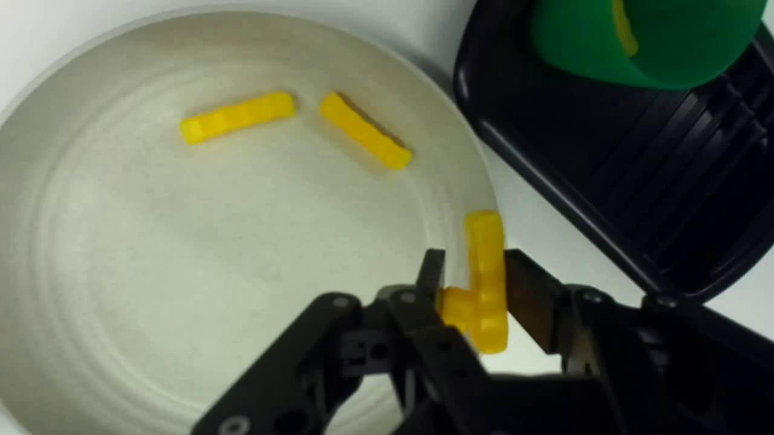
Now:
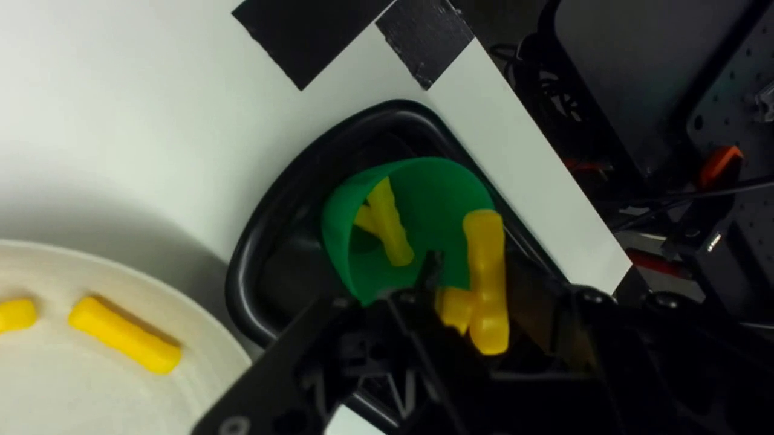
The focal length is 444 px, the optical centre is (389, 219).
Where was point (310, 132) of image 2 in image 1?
out of view
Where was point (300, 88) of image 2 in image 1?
out of view
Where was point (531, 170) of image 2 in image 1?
out of view
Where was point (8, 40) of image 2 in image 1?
out of view
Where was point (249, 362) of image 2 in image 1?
[481, 152]
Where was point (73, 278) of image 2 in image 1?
[321, 73]
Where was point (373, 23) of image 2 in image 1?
out of view
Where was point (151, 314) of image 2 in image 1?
[384, 113]
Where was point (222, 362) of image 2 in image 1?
[448, 161]
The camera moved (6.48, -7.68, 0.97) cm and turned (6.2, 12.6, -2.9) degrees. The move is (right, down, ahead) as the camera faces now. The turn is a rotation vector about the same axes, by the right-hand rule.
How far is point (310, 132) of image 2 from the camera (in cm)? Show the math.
Same point in image 1: out of view, so can't triangulate
Depth ≈ 24.8 cm
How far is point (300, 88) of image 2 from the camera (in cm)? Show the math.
Same point in image 1: out of view, so can't triangulate
Depth ≈ 24.2 cm
